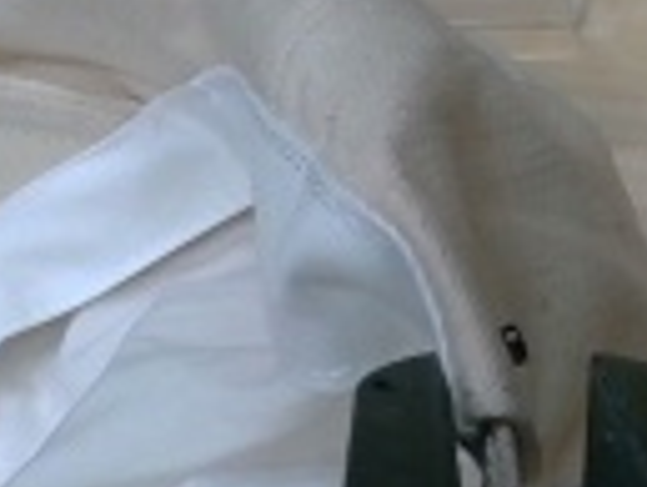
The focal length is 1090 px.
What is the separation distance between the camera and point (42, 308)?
0.213 metres

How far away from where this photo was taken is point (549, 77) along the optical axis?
24.5cm

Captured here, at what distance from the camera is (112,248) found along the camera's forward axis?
0.693ft

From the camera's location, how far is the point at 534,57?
25.0 cm
